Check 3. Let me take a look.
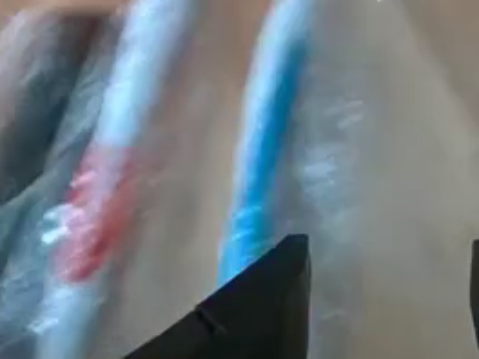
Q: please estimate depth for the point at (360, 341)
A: 0.111 m
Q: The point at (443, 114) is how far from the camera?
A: 0.117 m
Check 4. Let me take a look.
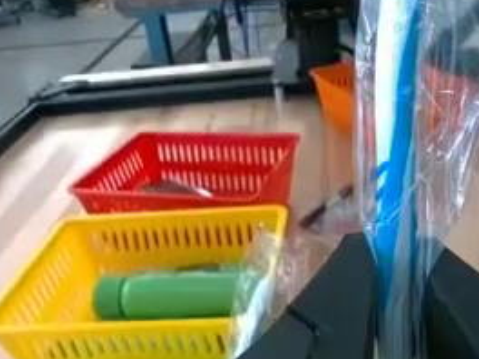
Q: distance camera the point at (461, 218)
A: 0.458 m
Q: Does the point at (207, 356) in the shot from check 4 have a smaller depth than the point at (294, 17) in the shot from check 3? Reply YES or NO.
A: NO
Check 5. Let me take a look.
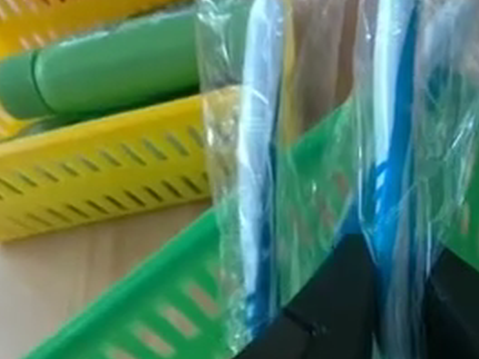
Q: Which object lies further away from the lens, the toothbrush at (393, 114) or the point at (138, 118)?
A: the point at (138, 118)
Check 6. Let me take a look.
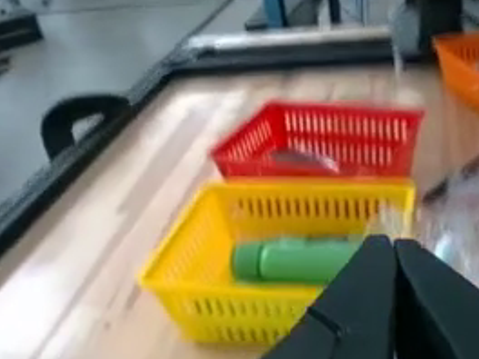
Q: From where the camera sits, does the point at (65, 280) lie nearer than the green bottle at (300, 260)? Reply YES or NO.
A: NO
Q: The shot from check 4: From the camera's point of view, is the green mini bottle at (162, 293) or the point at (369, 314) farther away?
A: the green mini bottle at (162, 293)
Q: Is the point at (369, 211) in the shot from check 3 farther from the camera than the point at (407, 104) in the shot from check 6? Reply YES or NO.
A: NO
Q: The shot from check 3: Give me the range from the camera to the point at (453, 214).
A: 0.112 m
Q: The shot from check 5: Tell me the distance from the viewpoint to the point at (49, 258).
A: 0.235 m
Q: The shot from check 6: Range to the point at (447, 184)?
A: 0.491 m
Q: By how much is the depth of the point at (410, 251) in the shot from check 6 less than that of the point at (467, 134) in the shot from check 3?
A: 0.021 m
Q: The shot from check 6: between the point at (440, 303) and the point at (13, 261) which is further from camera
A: the point at (13, 261)
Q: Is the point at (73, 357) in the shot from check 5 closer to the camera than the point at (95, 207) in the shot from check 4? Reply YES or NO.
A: YES
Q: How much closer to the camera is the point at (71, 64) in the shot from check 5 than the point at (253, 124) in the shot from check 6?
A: 0.351 m
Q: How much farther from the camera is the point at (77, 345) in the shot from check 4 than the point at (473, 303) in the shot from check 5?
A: 0.267 m
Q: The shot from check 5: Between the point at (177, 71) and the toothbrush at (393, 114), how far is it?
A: 0.110 m
